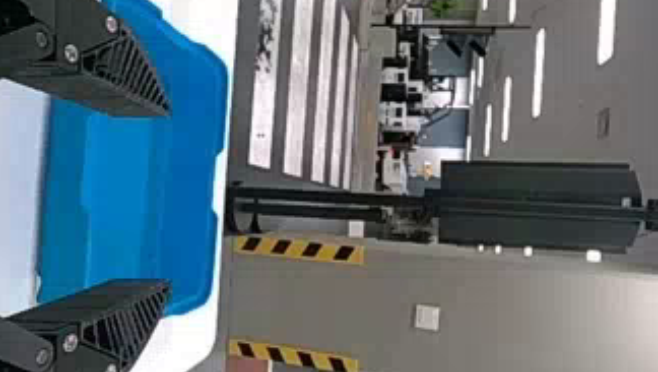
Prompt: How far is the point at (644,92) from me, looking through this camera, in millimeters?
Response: 3506 millimeters

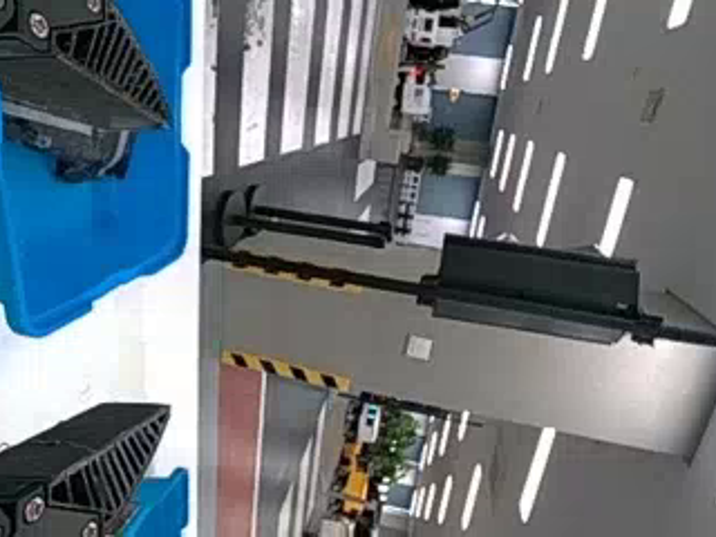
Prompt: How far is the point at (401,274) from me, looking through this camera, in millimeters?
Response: 2746 millimeters

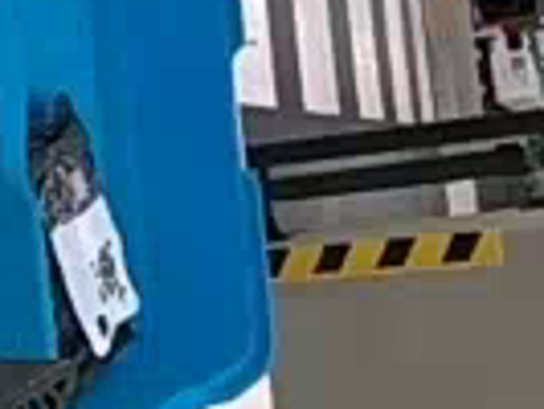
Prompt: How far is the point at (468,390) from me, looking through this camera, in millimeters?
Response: 2483 millimeters

